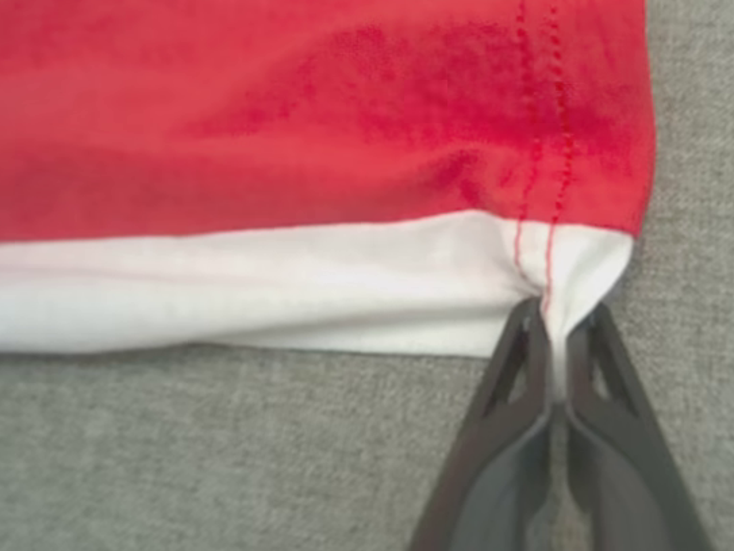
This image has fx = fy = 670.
<question>Next, the distance between pixel 367,408 and pixel 339,341. Report lengths in cm. No need to be exact. Just the number.</question>
<answer>1</answer>
<question>From this vantage point, how far off is the white hem @ 143,299? Report lengths in cm. No need to be exact. Just the number.</question>
<answer>11</answer>
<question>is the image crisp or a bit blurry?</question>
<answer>a bit blurry</answer>
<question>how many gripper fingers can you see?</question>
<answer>two fingers</answer>
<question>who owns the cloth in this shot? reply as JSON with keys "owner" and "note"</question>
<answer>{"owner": null, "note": "can't tell who owns it from the photo"}</answer>
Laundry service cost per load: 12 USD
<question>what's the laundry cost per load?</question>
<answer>It's 12 USD per load.</answer>
<question>If you stretched a string from pixel 567,96 straight to the white hem @ 143,299, how long would it be? Report lengths in cm. No need to be exact. Just the number.</question>
<answer>7</answer>
